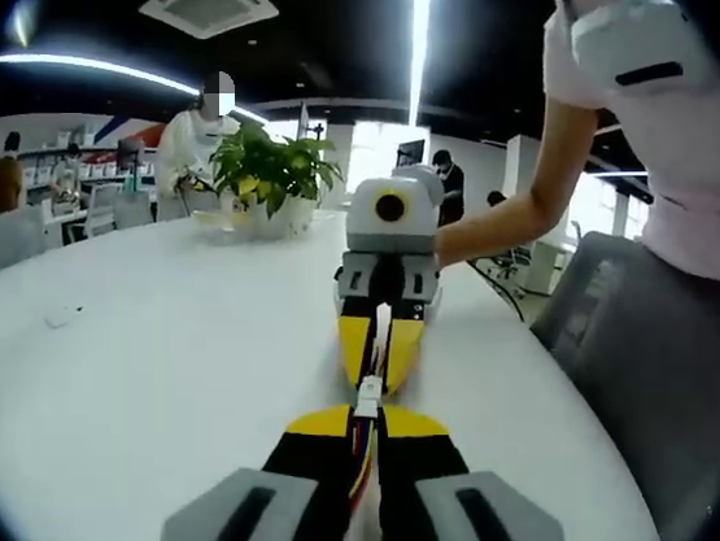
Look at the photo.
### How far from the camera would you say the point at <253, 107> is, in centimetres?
Roughly 489.6cm from the viewpoint.

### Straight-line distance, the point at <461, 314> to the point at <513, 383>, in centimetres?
Just about 15.9cm.

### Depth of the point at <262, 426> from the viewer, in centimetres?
It's roughly 15.0cm from the lens.

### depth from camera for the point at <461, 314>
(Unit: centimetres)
That's 36.6cm.

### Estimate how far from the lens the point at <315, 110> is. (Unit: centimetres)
513.2cm, roughly.

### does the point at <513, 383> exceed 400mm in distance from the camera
No.

